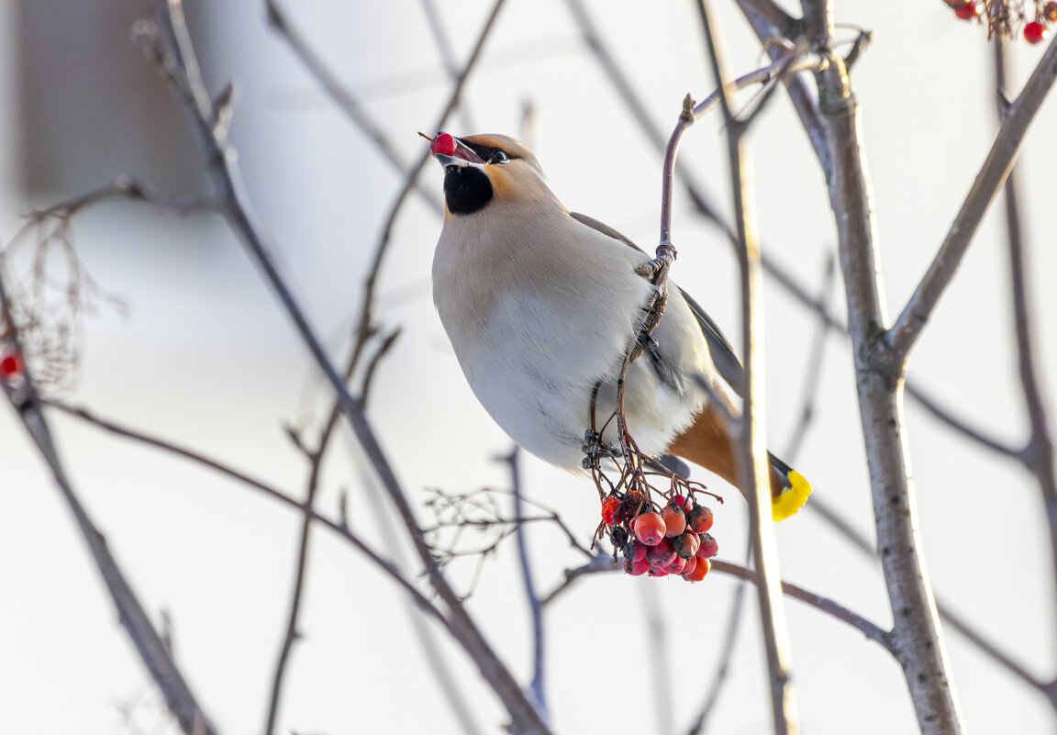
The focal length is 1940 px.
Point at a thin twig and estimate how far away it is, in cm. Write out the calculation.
Location: (255, 484)
Edge pixels: (39, 395), (449, 624)
Size in pixels = sqrt((449 - 39)^2 + (624 - 395)^2) = 470 px
Actual size ≈ 16.5 cm
Depth = focal length * actual size / size in pixels = 1940 * 16.5 / 470 = 68.1 cm
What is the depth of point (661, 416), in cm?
85.9
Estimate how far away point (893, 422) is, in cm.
68.6
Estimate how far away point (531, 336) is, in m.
0.83
